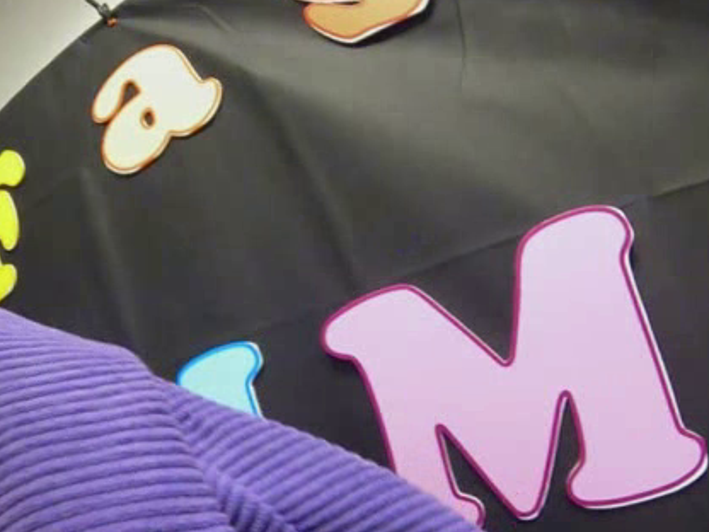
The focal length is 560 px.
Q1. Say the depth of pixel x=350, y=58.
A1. approximately 64.1 centimetres

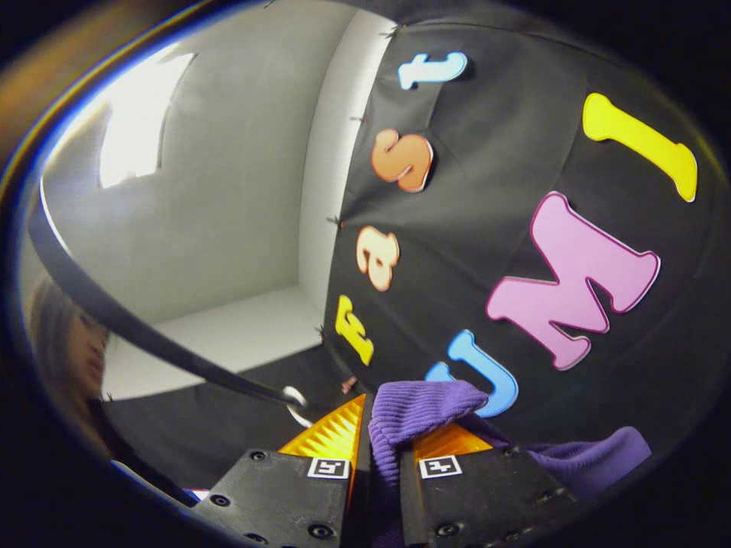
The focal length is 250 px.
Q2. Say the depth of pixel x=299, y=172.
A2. approximately 201.9 centimetres

